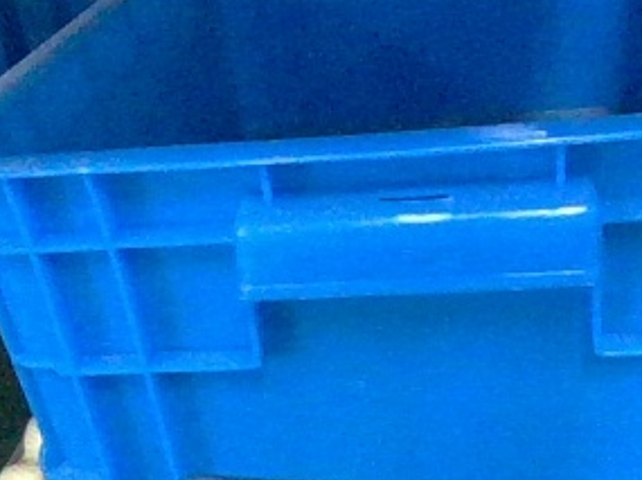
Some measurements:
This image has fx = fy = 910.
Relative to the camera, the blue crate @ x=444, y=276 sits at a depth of 25.6 cm.
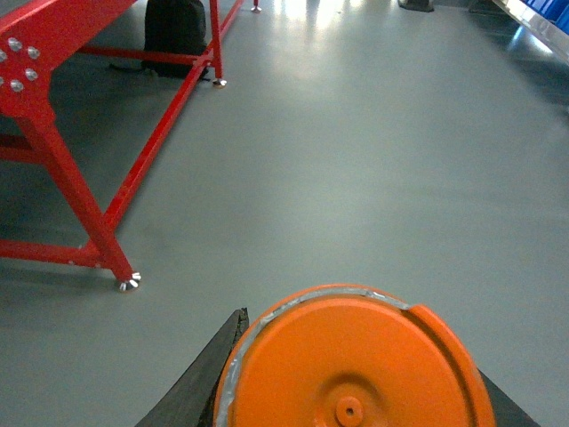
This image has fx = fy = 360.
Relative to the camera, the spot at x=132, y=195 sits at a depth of 128.1 cm.
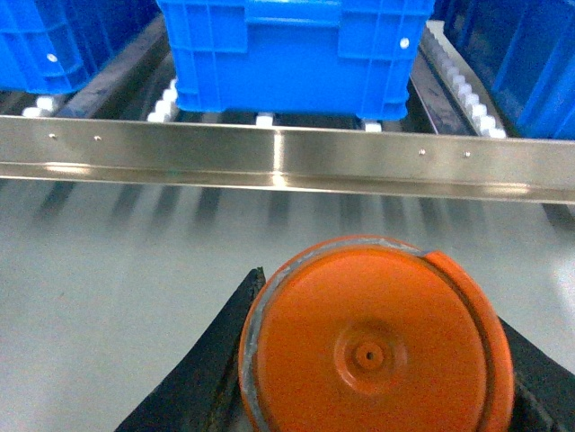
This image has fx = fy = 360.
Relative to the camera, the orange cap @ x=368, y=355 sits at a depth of 6.3 cm.
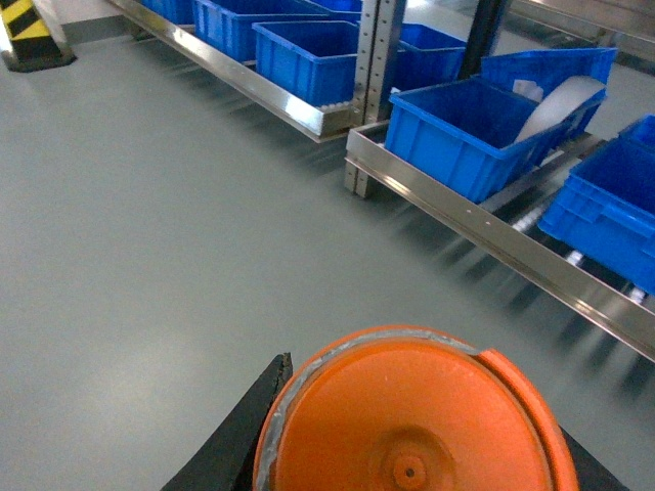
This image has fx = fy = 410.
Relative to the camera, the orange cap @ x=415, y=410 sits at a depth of 6.6 cm.
